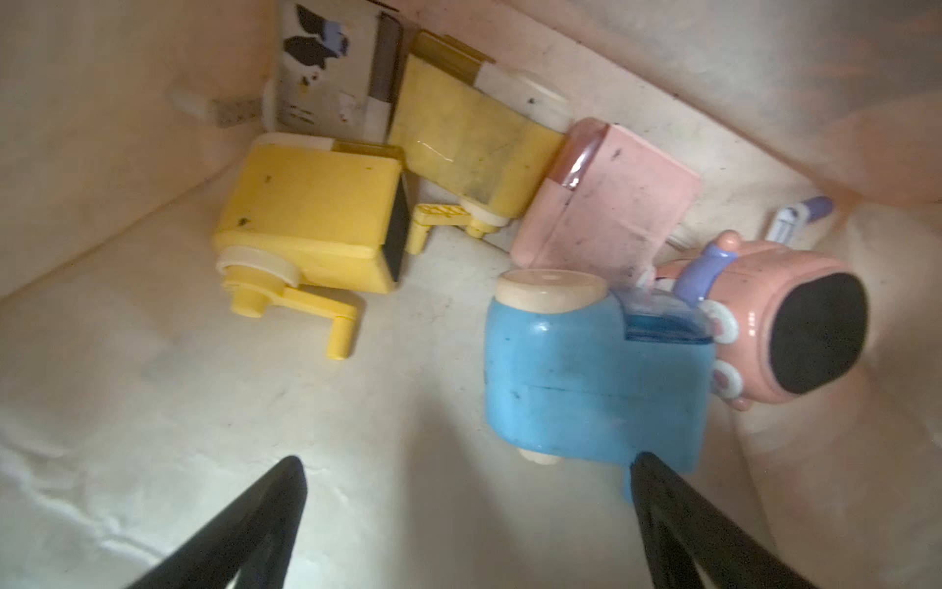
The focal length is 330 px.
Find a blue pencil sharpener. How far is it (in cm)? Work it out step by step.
Position in the image: (600, 359)
Endpoints: (485, 362), (711, 376)
Size in pixels = √((711 − 485)² + (376 − 362)²) = 226 px
Actual size ≈ 8.4 cm
Depth = focal length × actual size / size in pixels = 330 × 8.4 / 226 = 12.3 cm
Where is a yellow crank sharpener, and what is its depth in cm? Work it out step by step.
Position in the image: (315, 213)
Endpoints: (284, 306), (353, 142)
Size in pixels = √((353 − 284)² + (306 − 142)²) = 178 px
Actual size ≈ 8.5 cm
Depth = focal length × actual size / size in pixels = 330 × 8.5 / 178 = 15.8 cm
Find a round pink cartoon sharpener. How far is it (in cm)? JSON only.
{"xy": [783, 301], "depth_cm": 13.1}
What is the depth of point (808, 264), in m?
0.137
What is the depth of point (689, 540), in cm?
7.2
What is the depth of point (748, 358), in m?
0.134
